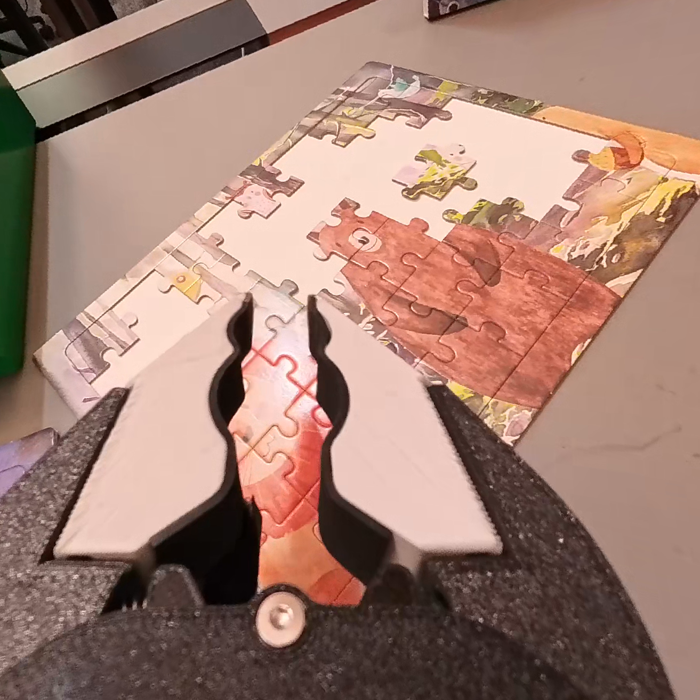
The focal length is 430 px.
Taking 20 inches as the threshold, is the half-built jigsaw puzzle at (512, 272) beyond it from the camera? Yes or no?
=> No
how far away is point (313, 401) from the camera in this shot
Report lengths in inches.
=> Roughly 7.5 inches
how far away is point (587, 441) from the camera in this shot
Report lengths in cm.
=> Roughly 17.4 centimetres
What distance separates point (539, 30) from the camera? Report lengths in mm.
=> Roughly 301 millimetres
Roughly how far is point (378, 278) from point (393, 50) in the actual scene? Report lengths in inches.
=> Roughly 8.0 inches
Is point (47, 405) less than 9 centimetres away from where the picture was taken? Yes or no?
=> No
